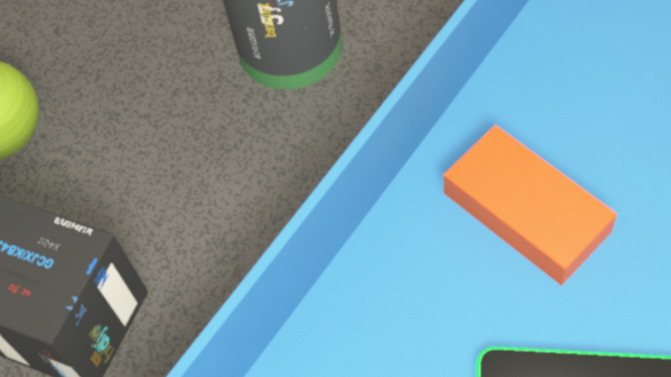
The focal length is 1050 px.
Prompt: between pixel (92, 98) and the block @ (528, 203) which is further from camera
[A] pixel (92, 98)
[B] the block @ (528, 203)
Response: A

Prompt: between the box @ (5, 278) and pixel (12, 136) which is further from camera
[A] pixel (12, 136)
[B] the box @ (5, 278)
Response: A

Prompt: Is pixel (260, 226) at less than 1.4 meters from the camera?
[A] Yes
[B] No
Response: A

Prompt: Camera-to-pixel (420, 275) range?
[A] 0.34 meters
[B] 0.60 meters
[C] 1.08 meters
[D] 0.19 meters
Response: B

